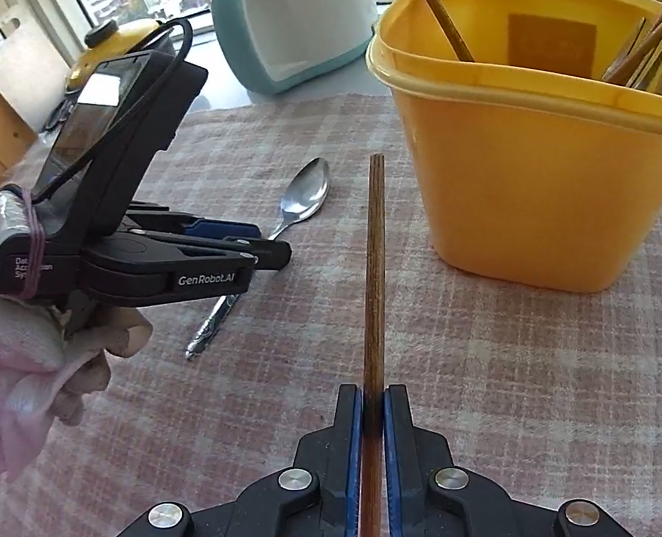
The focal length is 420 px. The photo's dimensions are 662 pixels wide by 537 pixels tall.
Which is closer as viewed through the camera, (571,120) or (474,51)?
(571,120)

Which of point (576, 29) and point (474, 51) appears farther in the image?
point (474, 51)

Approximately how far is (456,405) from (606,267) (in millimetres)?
105

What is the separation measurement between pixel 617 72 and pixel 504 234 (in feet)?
0.331

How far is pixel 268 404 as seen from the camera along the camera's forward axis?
0.740 feet

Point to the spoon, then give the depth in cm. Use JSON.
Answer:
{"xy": [304, 194], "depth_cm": 30.2}

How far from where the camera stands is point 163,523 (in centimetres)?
6.4

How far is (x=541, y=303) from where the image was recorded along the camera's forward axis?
213mm

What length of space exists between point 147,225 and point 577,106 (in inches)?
8.45

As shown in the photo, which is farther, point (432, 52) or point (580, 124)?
point (432, 52)

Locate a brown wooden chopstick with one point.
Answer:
(374, 272)

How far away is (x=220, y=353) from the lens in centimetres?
25.1

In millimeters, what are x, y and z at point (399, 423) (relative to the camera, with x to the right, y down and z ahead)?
(16, 38, 96)

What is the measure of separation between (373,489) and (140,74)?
168 millimetres

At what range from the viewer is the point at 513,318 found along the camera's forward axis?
213mm

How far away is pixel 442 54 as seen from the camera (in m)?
0.195

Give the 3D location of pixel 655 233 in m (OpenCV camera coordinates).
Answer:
(0.208, -0.026, 0.212)

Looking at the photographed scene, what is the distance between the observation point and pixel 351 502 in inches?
2.92

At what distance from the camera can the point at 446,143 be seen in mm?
151

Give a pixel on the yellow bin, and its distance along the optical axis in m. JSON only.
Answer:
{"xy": [544, 188], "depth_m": 0.147}
